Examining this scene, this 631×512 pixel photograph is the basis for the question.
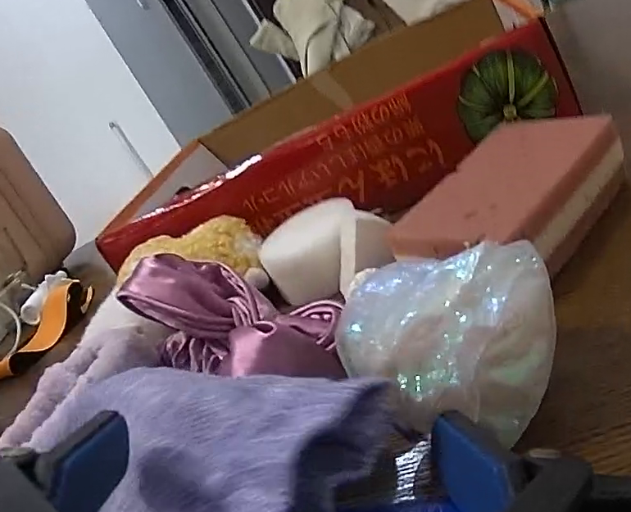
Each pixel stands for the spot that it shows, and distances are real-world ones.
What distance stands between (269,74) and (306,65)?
11.333ft

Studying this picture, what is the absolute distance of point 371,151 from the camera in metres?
0.344

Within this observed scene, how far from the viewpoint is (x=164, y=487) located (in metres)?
0.135

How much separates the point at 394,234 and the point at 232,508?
6.28 inches

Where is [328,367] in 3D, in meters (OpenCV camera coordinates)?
(0.005, 0.040, 0.217)

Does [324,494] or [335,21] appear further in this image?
[335,21]

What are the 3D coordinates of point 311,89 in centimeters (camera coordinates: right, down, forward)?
(-0.3, -15.6, 55.7)

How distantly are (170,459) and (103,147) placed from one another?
10.098 feet

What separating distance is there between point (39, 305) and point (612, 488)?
62.6 cm

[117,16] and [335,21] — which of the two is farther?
[117,16]

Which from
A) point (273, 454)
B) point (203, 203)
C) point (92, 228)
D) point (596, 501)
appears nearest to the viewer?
point (596, 501)

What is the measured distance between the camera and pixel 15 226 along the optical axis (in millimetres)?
703

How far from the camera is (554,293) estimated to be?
0.221 metres

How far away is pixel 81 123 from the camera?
2.921 meters

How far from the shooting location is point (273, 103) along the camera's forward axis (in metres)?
0.569

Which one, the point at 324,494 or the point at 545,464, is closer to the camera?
the point at 545,464

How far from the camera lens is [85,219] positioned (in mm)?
3197

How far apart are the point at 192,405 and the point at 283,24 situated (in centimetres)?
117.1

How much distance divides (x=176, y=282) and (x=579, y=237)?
0.568ft

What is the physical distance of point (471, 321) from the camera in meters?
0.150

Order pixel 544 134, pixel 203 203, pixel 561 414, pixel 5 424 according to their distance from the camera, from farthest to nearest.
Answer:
pixel 5 424, pixel 203 203, pixel 544 134, pixel 561 414

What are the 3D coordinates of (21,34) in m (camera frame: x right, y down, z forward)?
(-1.478, -1.144, 2.706)

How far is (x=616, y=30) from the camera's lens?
0.439 m
